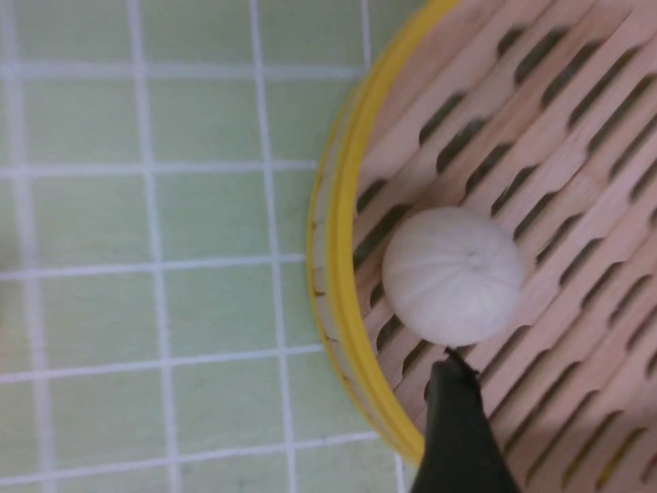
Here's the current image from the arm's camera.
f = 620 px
Estimate the distance between the camera and point (152, 465). Round it.
10 in.
what is distance between point (518, 260) and point (357, 51)
Round it.
5 in.
how far between point (152, 465) and point (163, 351)
Round it.
2 in.
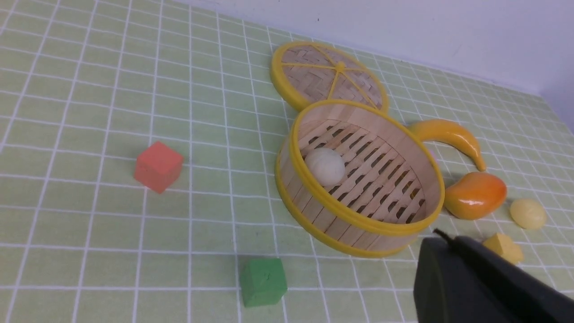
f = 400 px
Estimate the distance between the camera and point (344, 104). Round it.
23 in.
what is distance between point (332, 218) and point (488, 259)
Round it.
14 in.
how far between point (134, 23) and point (344, 104)
Round it.
14 in.
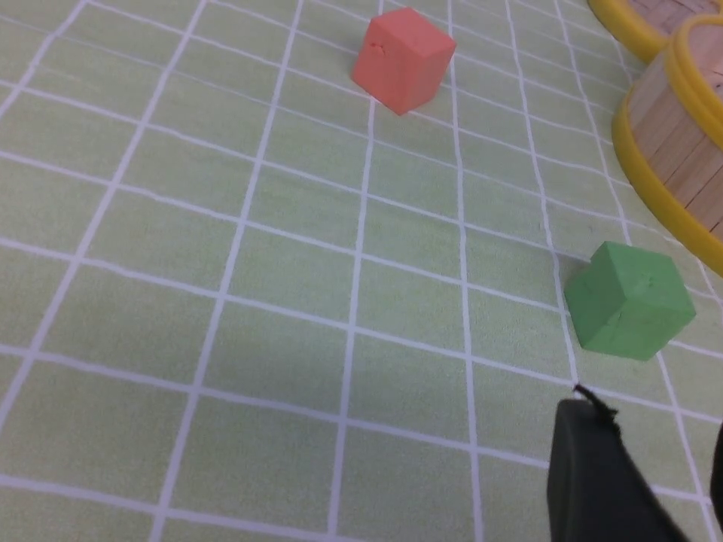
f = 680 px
Estimate the distance between the camera and point (41, 339). Round it.
8 in.
what is distance between point (41, 339) and point (626, 438)
Round it.
8 in.
how far between point (71, 82) and point (74, 257)
Round it.
4 in.
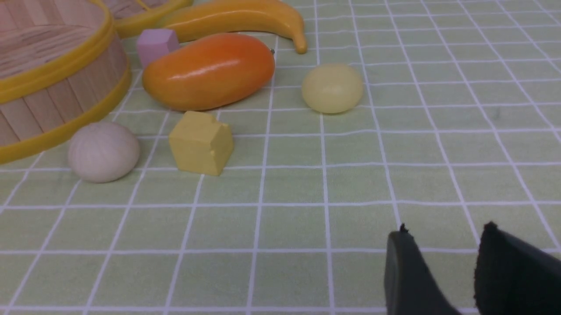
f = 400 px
Estimate the distance between the camera and point (122, 184). Round it.
12 in.
what is distance between point (122, 184) and point (507, 151)
Round it.
12 in.
how far between point (362, 248) and point (156, 279)
Round it.
5 in.
